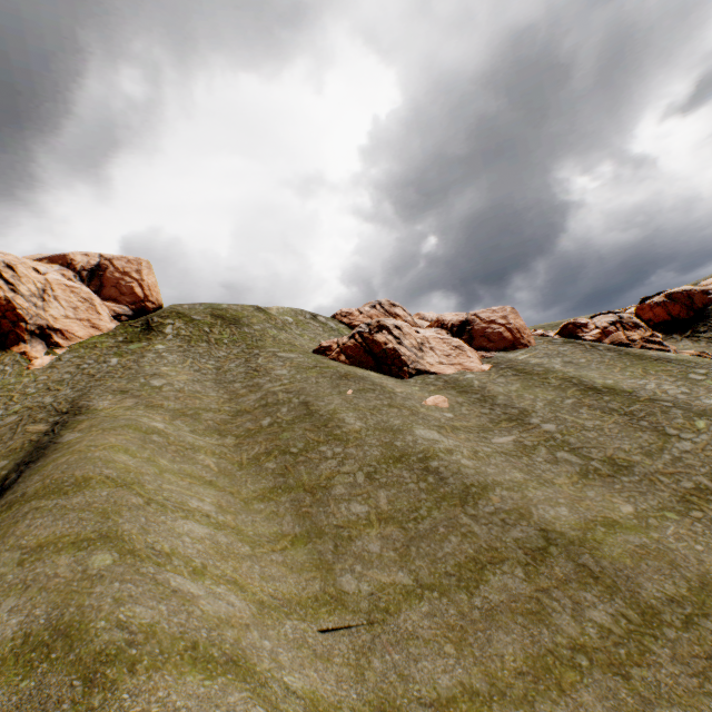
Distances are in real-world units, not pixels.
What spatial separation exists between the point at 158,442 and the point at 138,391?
431 inches

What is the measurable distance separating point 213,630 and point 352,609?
15.2ft

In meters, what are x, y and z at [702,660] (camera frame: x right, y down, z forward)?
(10.14, 8.90, 10.41)

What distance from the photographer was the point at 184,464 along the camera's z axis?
57.0 ft

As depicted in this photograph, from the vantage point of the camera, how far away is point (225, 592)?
34.7 ft

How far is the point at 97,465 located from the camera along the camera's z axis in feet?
46.1

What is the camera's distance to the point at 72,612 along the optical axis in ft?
26.6

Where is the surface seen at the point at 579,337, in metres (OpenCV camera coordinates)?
(27.51, -2.26, 43.91)

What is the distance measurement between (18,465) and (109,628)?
14871 millimetres

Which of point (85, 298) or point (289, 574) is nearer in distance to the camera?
point (289, 574)

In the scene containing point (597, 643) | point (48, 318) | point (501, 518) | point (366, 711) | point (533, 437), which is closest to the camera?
point (366, 711)

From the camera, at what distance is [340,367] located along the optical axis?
112 feet

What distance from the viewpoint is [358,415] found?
80.2ft

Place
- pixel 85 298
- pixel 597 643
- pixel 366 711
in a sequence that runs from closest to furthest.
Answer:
pixel 366 711 → pixel 597 643 → pixel 85 298

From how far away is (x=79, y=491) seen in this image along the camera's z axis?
12453 millimetres

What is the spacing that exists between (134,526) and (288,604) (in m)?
5.49

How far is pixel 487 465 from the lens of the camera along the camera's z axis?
1948 cm

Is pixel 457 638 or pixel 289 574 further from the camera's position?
pixel 289 574

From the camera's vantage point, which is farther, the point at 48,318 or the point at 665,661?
the point at 48,318

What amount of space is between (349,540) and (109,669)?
350 inches

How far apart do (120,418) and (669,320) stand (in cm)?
6323

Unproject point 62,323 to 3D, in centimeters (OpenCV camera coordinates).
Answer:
(-3096, -347, 3759)

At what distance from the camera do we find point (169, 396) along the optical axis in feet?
87.5
